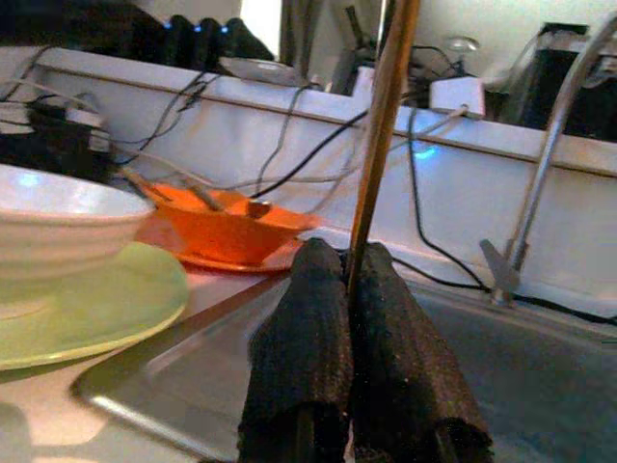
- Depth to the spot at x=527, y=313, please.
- 48.2 cm or so.
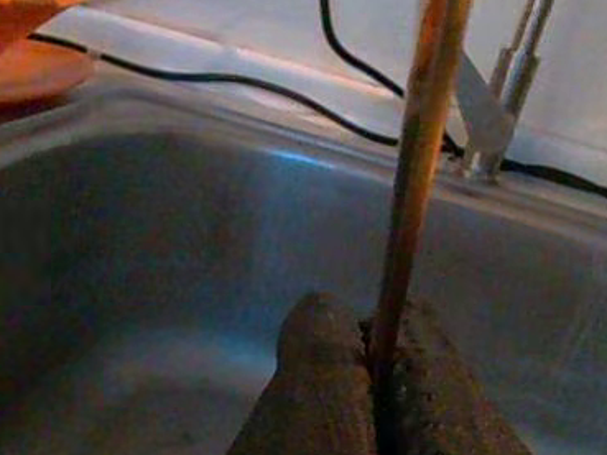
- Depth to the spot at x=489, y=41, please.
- 46.9 cm or so.
